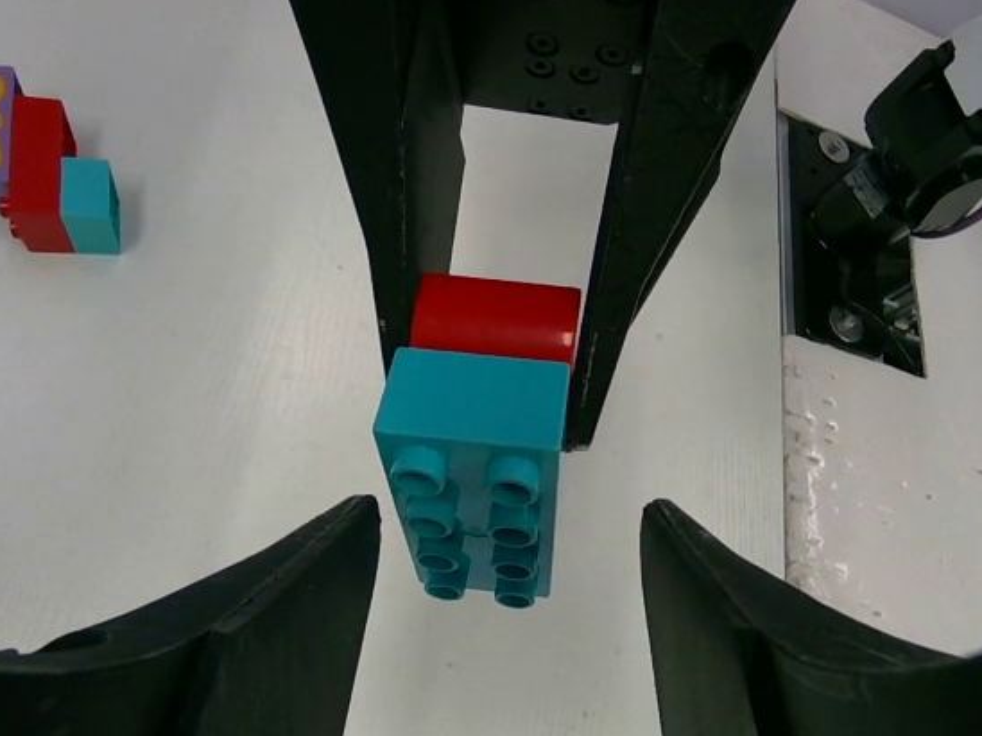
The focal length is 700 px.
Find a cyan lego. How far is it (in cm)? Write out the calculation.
Pixel: (90, 199)
Edges: (91, 158), (91, 253)
Apparent size = 253 - 158 = 95 px
True size: about 4.3 cm
Depth = focal length * true size / apparent size = 700 * 4.3 / 95 = 31.7 cm
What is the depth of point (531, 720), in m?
0.34
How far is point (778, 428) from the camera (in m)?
0.45
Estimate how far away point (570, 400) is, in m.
0.14
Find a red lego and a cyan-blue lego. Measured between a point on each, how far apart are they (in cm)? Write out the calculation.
Red lego: at (463, 314), depth: about 13.0 cm
Cyan-blue lego: at (468, 423), depth: about 11.3 cm
Difference in the image plane: about 2.1 cm
Depth difference = 13.0 - 11.3 = 1.7 cm
Straight-line distance = sqrt(difference in the image plane^2 + depth difference^2) = sqrt(2.1^2 + 1.7^2) = 2.7 cm
